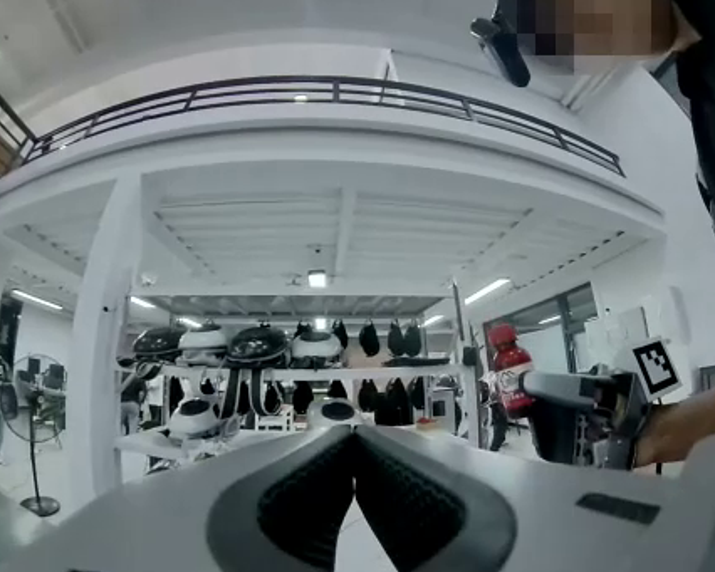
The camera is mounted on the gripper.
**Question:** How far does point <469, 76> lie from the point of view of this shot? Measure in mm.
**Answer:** About 2637 mm.

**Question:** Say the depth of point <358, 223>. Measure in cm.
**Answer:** About 241.4 cm.

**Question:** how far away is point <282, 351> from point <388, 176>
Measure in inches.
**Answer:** About 50.7 in.

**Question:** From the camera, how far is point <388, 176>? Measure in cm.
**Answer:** About 165.0 cm.

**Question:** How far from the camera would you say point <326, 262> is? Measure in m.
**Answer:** About 3.199 m.

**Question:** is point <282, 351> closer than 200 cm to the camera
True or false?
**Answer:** True.

